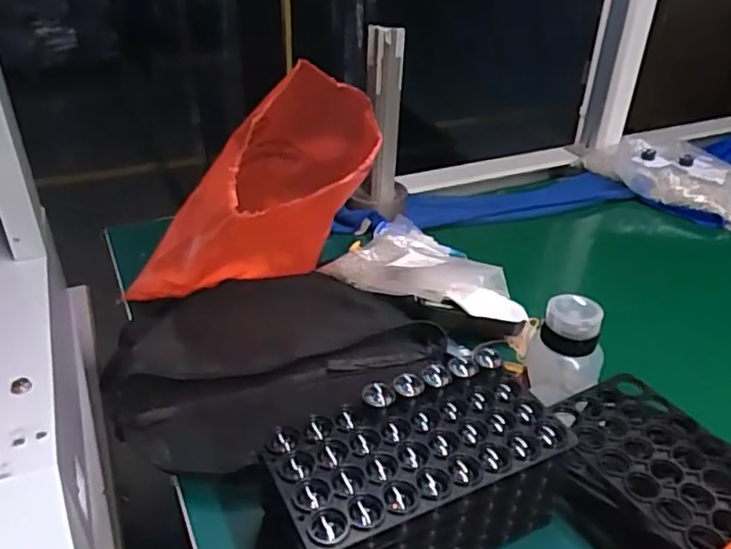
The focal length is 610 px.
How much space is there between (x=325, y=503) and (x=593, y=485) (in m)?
0.191

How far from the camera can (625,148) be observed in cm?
98.9

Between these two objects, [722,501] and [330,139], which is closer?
[722,501]

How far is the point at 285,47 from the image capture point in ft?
7.358

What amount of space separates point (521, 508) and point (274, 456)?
0.582ft

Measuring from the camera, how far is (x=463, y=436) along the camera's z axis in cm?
41.0

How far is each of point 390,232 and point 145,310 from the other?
12.04 inches

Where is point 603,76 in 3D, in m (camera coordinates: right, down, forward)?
(0.431, -0.358, 1.106)

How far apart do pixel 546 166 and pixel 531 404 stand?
2.240ft

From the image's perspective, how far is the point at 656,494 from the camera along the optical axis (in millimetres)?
408

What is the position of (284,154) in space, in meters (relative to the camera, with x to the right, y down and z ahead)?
(-0.090, -0.133, 0.679)

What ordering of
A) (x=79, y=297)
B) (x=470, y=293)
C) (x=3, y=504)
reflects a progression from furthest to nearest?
(x=79, y=297)
(x=470, y=293)
(x=3, y=504)

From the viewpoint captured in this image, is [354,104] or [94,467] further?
[94,467]

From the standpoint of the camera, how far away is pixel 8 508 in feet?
1.620

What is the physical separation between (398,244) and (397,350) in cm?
21.9

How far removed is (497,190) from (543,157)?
149 mm

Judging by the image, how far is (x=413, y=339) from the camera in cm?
58.4

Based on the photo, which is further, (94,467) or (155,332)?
(94,467)

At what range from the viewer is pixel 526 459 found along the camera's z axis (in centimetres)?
39.6

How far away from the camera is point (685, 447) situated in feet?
1.443

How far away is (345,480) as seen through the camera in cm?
37.7

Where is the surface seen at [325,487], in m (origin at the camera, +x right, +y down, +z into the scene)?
(-0.024, 0.130, 0.374)

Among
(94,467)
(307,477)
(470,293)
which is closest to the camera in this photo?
(307,477)
